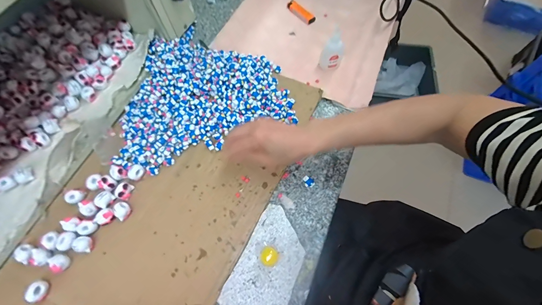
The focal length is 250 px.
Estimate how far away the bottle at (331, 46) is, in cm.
49.4
